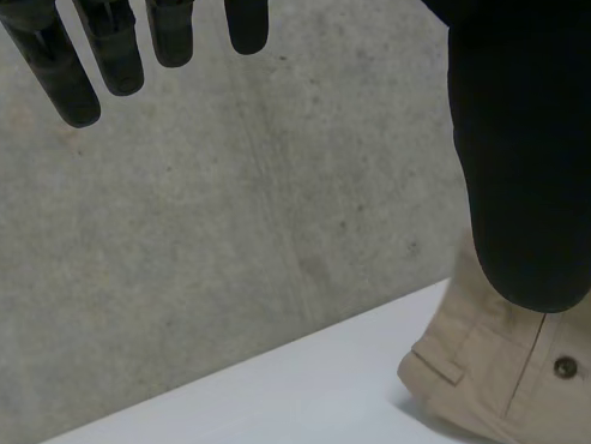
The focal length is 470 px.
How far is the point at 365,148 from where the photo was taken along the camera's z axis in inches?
30.23

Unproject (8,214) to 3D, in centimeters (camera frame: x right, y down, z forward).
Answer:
(-38.8, -1.1, 61.0)

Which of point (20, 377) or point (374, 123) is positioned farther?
point (374, 123)

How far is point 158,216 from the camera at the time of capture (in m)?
0.674

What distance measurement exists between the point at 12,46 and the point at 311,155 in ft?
1.444

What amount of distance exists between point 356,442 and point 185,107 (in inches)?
19.30

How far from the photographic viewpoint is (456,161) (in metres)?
0.825

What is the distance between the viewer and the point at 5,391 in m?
0.627

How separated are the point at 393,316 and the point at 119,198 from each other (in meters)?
0.454

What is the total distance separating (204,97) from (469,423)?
0.527 meters

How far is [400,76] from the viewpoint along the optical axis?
777 mm

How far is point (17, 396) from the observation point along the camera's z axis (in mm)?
632

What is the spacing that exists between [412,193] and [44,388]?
64.3 cm

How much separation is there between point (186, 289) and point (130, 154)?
21.4 cm

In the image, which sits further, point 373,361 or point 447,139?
point 447,139

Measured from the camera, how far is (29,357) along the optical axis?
0.633 metres

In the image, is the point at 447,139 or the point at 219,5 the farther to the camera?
the point at 447,139

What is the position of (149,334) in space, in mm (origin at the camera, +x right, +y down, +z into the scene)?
(-218, 167, 684)

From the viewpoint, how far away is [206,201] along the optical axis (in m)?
0.695

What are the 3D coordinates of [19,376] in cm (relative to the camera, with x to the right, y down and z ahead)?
(-38.9, 21.8, 63.1)

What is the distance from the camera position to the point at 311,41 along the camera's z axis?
724 millimetres
